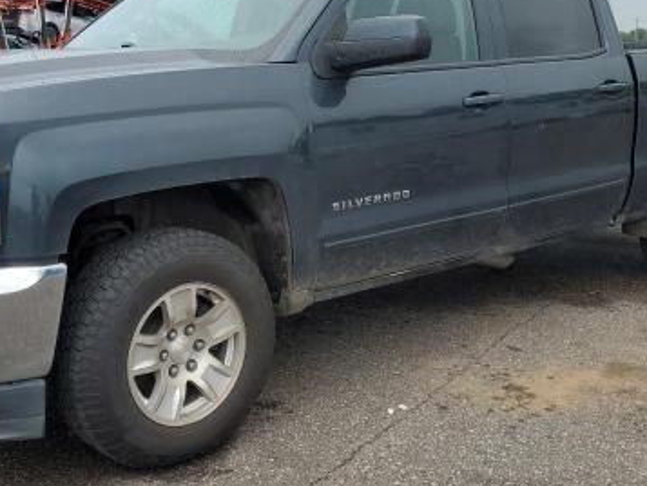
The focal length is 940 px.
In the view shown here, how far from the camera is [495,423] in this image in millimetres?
3549

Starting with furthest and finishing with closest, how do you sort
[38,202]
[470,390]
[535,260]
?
[535,260]
[470,390]
[38,202]

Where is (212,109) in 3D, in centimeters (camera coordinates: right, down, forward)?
(-37, -45, 312)

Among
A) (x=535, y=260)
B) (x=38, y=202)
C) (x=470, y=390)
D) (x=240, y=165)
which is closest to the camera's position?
(x=38, y=202)

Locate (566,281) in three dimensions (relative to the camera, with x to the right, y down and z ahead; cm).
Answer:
(143, 23, 564)

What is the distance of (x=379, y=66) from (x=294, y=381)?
1.39 m

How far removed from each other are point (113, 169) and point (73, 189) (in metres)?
0.14

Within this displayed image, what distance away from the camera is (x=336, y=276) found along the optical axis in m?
3.61

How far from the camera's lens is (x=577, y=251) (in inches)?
256

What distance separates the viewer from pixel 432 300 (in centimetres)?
523

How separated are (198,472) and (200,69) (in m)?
1.35

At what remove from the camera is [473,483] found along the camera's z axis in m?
3.09

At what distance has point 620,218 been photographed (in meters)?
5.07

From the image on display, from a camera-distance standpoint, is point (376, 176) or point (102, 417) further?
point (376, 176)

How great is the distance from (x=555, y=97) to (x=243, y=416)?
2.16 meters

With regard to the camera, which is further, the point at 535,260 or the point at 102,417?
the point at 535,260

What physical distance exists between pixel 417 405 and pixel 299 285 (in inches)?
27.3

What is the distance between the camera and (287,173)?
10.9 feet

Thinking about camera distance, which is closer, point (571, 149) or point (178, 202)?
point (178, 202)

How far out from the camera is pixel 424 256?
393cm

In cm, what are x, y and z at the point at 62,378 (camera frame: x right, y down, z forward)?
(-81, 42, 289)

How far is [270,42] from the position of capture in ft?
11.4

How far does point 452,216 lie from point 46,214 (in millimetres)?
1844
